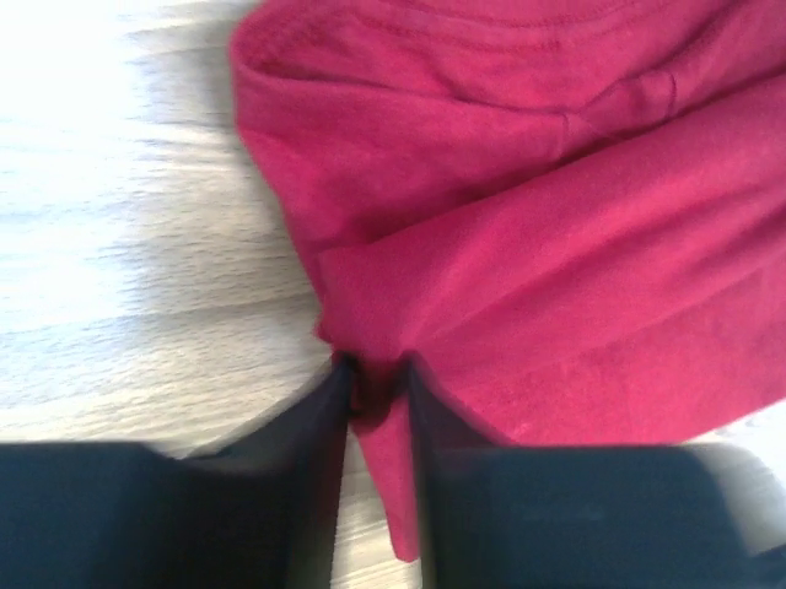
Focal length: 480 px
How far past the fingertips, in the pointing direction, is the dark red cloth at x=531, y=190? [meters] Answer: That'd be 0.053 m.
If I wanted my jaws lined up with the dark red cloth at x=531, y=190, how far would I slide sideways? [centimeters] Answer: Best guess: 5.3 cm to the right.
